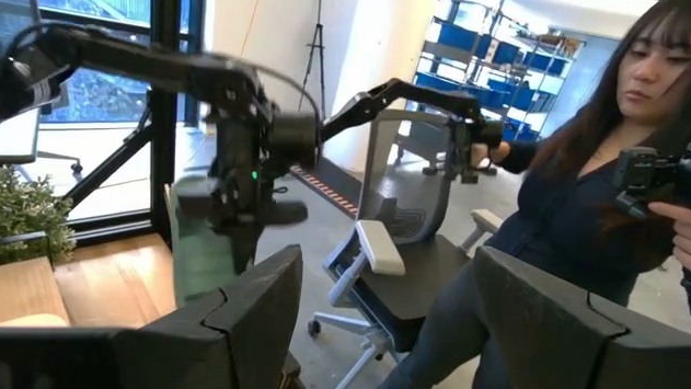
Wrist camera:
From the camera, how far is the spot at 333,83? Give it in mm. 3628 mm
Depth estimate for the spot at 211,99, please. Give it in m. 0.435 m
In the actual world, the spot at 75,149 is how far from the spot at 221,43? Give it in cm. 137.8 cm
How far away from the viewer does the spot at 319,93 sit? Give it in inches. 144.6 in
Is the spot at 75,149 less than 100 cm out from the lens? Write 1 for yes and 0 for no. 0
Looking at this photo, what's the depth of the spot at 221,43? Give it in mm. 2975 mm
